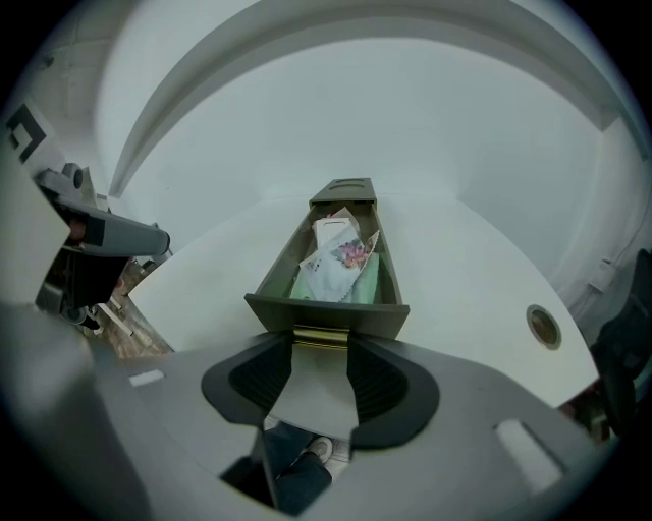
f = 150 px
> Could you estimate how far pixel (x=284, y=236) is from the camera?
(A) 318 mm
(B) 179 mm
A
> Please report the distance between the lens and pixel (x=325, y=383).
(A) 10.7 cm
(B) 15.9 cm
A
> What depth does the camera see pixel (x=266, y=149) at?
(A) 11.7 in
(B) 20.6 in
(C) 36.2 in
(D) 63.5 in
B
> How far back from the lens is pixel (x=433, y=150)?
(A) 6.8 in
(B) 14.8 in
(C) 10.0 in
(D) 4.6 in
B
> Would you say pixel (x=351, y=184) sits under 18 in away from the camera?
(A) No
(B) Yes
B
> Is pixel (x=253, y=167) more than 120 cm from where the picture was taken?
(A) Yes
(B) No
B
